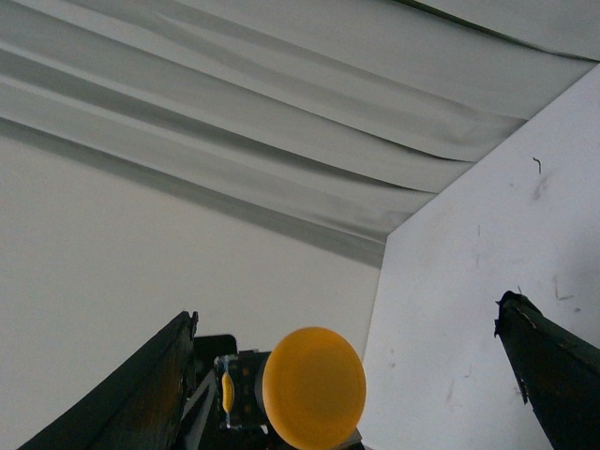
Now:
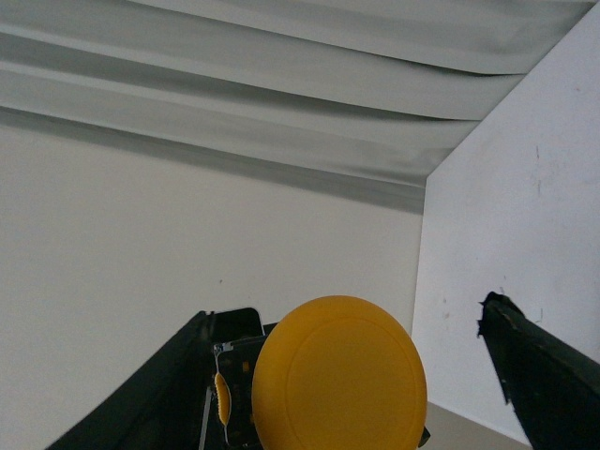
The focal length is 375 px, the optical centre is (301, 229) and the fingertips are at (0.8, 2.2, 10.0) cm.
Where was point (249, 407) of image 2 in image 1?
[248, 399]
